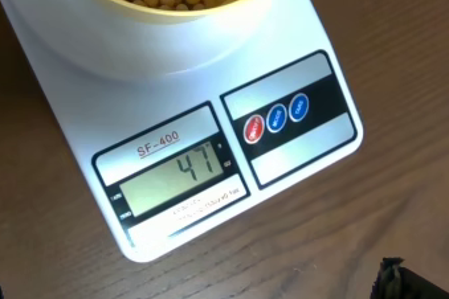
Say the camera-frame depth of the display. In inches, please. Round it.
9 inches
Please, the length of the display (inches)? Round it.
2 inches
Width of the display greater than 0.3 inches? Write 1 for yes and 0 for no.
1
